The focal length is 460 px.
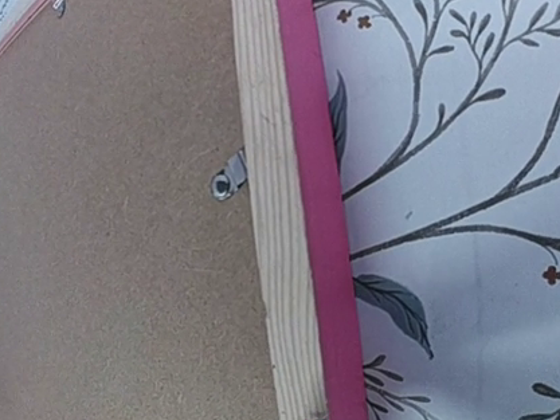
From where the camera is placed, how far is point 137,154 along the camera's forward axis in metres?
0.157

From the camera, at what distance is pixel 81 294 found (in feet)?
0.591

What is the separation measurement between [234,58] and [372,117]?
0.048 m

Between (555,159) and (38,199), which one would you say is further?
(38,199)

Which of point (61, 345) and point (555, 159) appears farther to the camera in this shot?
point (61, 345)

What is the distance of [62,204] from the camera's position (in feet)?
0.622

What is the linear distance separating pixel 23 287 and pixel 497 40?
0.790ft

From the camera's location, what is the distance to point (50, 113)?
201mm

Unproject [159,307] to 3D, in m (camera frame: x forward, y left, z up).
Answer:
(0.150, 0.041, -0.033)

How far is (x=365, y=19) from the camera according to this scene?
112 mm

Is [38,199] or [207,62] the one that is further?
[38,199]

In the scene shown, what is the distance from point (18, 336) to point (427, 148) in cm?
23.9

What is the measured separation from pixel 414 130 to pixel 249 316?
6.8 centimetres

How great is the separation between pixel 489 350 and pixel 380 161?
2.07 inches

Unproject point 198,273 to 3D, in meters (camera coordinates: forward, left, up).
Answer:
(0.139, 0.025, -0.019)

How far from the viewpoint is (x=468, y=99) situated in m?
0.097

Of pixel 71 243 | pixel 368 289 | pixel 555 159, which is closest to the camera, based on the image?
pixel 555 159

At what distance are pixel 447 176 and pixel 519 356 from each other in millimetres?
45

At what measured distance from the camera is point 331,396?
0.339 ft

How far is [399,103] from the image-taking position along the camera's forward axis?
108 mm

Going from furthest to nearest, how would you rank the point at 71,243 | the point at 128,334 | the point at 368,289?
the point at 71,243 > the point at 128,334 > the point at 368,289

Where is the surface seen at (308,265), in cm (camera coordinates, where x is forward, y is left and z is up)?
(10.7, -0.7, -1.3)

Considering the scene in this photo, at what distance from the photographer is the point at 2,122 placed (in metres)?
0.243
